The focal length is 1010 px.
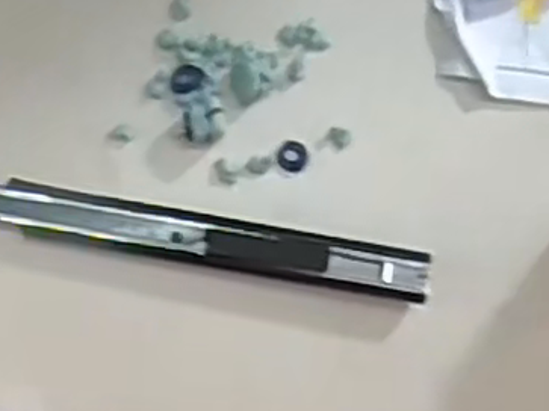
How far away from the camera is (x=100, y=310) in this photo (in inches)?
10.84

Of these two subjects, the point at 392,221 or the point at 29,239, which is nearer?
the point at 29,239

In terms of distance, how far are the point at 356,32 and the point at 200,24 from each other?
4.7 centimetres

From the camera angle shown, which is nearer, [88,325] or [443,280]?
[88,325]

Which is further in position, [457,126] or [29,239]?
[457,126]

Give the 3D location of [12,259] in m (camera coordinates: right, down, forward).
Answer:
(-0.072, 0.015, 0.274)

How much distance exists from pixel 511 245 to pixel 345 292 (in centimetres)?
5.3

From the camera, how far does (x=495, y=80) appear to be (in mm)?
311

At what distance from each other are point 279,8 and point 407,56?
0.137ft

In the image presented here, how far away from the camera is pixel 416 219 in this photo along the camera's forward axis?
305 millimetres

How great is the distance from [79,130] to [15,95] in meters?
0.02

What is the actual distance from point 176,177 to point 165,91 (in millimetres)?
25

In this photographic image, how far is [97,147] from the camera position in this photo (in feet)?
0.94

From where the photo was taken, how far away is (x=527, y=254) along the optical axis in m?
0.31

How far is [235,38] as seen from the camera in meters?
0.30

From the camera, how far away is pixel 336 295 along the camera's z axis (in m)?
0.29

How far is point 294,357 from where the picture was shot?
28.7 cm

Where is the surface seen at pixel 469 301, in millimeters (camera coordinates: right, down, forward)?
(57, 28, 301)

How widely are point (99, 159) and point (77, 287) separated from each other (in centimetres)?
3.7

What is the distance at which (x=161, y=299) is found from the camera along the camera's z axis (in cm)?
27.8

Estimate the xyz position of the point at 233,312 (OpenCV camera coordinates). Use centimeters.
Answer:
(-1.2, 3.0, 28.4)
